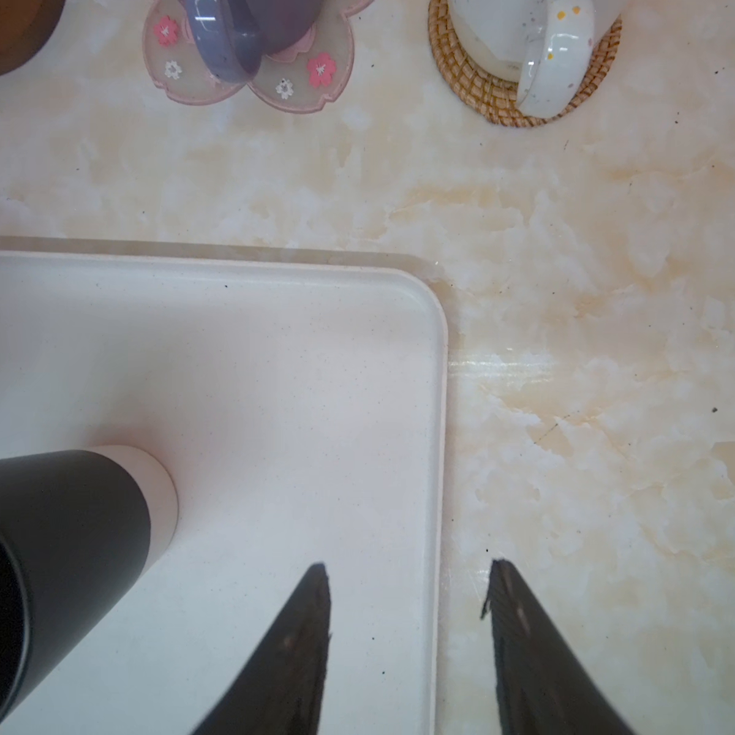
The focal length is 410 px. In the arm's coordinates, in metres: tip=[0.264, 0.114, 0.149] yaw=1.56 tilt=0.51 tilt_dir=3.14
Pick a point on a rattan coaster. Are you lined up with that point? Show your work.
Rattan coaster: at (486, 93)
Spot straight below the gripper: (407, 466)
Gap right in the image: about 0.042 m
Gap up in the image: about 0.193 m
Image right, in the arm's axes = (cos(yaw), sin(yaw)) = (cos(1.56), sin(1.56)) = (0.011, 1.000)
Image up, in the arm's axes = (-sin(yaw), cos(yaw)) = (-1.000, 0.011)
Move = gap right * image right + gap up * image up = 0.042 * (0.011, 1.000) + 0.193 * (-1.000, 0.011) = (-0.193, 0.044) m
Target = tip + move = (0.264, 0.114) + (-0.193, 0.044) = (0.071, 0.158) m
Length of the move = sqrt((-0.193)^2 + 0.044^2) = 0.198 m
Lined up (within 0.02 m)? 0.198 >= 0.02, so no
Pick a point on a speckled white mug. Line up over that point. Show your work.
Speckled white mug: at (559, 24)
Spot straight below the gripper: (407, 466)
Gap right in the image: about 0.051 m
Gap up in the image: about 0.161 m
Image right, in the arm's axes = (cos(yaw), sin(yaw)) = (cos(1.56), sin(1.56)) = (0.011, 1.000)
Image up, in the arm's axes = (-sin(yaw), cos(yaw)) = (-1.000, 0.011)
Move = gap right * image right + gap up * image up = 0.051 * (0.011, 1.000) + 0.161 * (-1.000, 0.011) = (-0.160, 0.053) m
Target = tip + move = (0.264, 0.114) + (-0.160, 0.053) = (0.104, 0.167) m
Length of the move = sqrt((-0.160)^2 + 0.053^2) = 0.169 m
Lined up before the move (within 0.02 m)? 0.169 >= 0.02, so no
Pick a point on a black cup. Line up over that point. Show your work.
Black cup: at (32, 544)
Spot straight below the gripper: (407, 466)
Gap right in the image: about -0.119 m
Gap up in the image: about -0.004 m
Image right, in the arm's axes = (cos(yaw), sin(yaw)) = (cos(1.56), sin(1.56)) = (0.011, 1.000)
Image up, in the arm's axes = (-sin(yaw), cos(yaw)) = (-1.000, 0.011)
Move = gap right * image right + gap up * image up = -0.119 * (0.011, 1.000) + (-0.004) * (-1.000, 0.011) = (0.003, -0.119) m
Target = tip + move = (0.264, 0.114) + (0.003, -0.119) = (0.267, -0.005) m
Length of the move = sqrt(0.003^2 + (-0.119)^2) = 0.119 m
Lined up before the move (within 0.02 m)? 0.119 >= 0.02, so no
